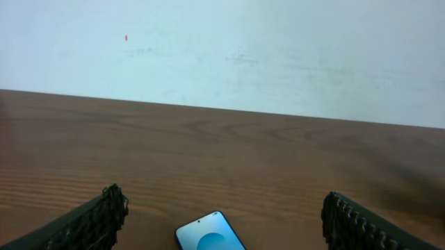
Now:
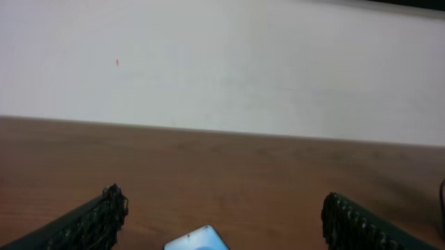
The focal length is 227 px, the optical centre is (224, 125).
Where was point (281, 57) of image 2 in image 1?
[300, 33]
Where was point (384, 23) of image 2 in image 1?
out of view
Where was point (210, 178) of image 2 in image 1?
[220, 161]
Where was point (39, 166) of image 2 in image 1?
[55, 145]
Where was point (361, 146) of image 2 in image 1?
[377, 129]
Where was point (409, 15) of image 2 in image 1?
out of view
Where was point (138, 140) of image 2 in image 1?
[149, 119]
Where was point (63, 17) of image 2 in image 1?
out of view
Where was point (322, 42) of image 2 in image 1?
[347, 16]
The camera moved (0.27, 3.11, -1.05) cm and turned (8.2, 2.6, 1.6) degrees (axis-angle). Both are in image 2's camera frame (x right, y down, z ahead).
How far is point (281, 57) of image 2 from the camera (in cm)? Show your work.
In image 1: (300, 33)
Lens distortion: small
Corrected for the turn = (300, 33) rotated by (-8.2, -2.6, -1.6) degrees = (284, 68)
Parallax in y = 68 − 57 = 11 px
Pixels from centre = 68 − 125 = -57 px
Depth = (focal length × move down − pixels from centre × move ahead) ÷ parallax = (227 × 3.11 − (-57) × (-1.05)) ÷ 11 = (705.97 − 59.85) ÷ 11 = 646.12 ÷ 11 = 58.7 cm
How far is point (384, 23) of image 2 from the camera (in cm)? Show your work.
In image 1: out of view, so can't triangulate
Estimated depth ≈ 57.8 cm
